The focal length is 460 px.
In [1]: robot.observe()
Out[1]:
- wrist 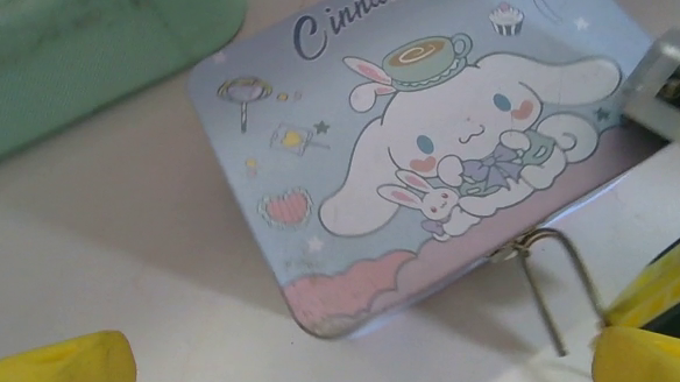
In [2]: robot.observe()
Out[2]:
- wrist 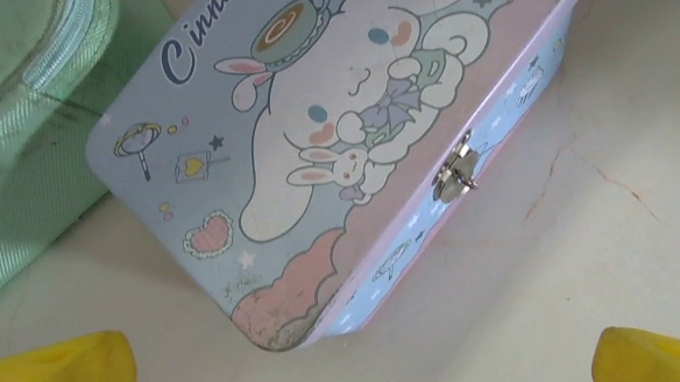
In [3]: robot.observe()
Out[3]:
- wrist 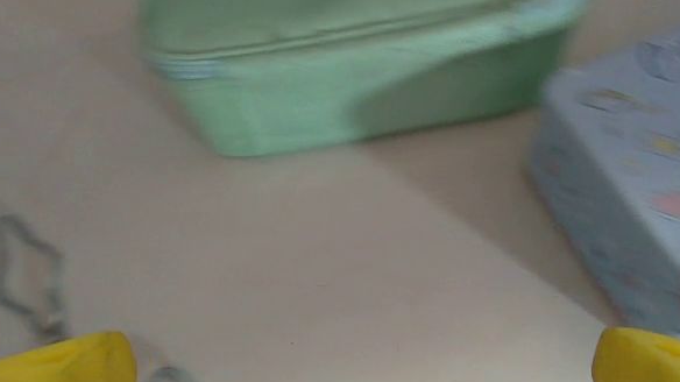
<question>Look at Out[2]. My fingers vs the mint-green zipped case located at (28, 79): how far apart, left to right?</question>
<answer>The lateral offset of the mint-green zipped case located at (28, 79) from the gripper fingertips is 0.145m to the left.</answer>
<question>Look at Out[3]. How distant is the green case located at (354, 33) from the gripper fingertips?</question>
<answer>The straight-line distance between the gripper tips and the green case located at (354, 33) is 0.184m.</answer>
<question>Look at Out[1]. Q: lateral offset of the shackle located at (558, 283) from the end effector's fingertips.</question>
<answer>Compared with the fingertips, the shackle located at (558, 283) sits off to the side by 0.097m to the right.</answer>
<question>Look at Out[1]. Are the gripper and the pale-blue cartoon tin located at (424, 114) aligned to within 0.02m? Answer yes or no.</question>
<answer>No.</answer>
